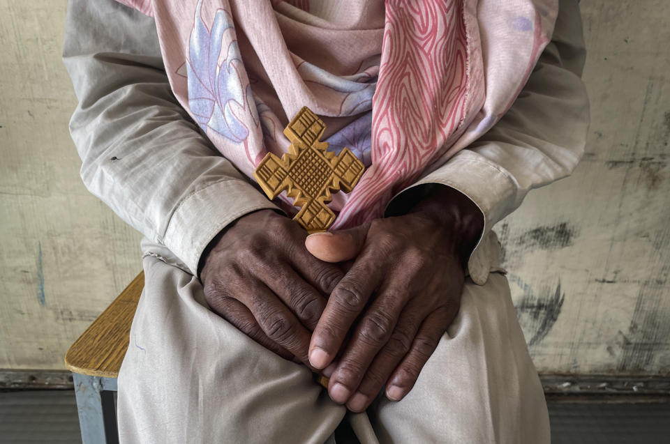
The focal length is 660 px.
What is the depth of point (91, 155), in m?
0.65
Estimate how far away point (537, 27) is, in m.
0.63
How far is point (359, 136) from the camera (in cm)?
66.6
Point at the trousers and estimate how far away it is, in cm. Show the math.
Pixel: (285, 396)
Opposite edges: (121, 368), (540, 389)
Apparent span = sqrt((540 - 121)^2 + (389 - 368)^2) = 420 px
Actual span ≈ 34.2 cm
Distance from the camera = focal length * actual span / apparent span = 660 * 34.2 / 420 = 53.7 cm
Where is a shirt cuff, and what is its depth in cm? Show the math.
Pixel: (485, 198)
Opposite edges: (465, 150), (495, 270)
Apparent span = sqrt((495 - 465)^2 + (270 - 150)^2) = 124 px
Actual span ≈ 11.6 cm
Distance from the camera = focal length * actual span / apparent span = 660 * 11.6 / 124 = 61.7 cm
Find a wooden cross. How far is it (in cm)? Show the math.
Pixel: (309, 172)
Opposite edges: (301, 109), (320, 231)
Apparent span = sqrt((320 - 301)^2 + (231 - 109)^2) = 123 px
Actual span ≈ 11.0 cm
Distance from the camera = focal length * actual span / apparent span = 660 * 11.0 / 123 = 59.0 cm
